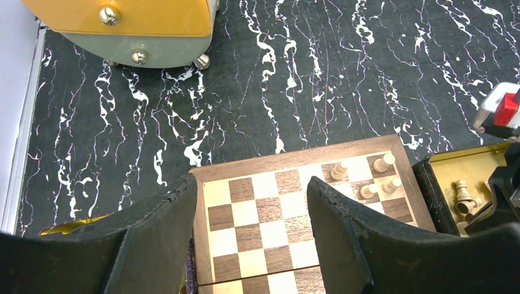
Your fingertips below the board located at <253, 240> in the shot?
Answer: No.
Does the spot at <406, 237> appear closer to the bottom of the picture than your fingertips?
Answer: Yes.
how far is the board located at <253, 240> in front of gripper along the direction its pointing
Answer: 1.5 in ahead.
